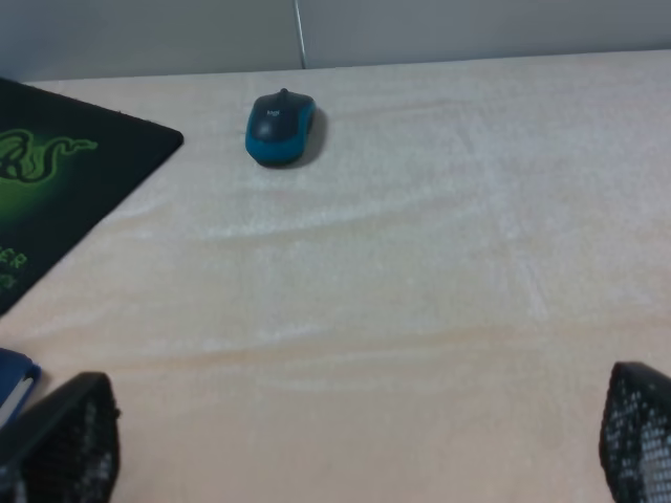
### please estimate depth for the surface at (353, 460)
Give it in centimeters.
37.4 centimeters from the camera.

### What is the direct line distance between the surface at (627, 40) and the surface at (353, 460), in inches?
Straight line: 20.6 inches.

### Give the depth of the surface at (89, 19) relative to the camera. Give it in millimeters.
About 642 millimeters from the camera.

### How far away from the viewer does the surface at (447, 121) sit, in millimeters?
590 millimeters from the camera.

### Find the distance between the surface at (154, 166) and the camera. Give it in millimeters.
Roughly 577 millimeters from the viewpoint.

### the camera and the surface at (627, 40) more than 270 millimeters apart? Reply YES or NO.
YES

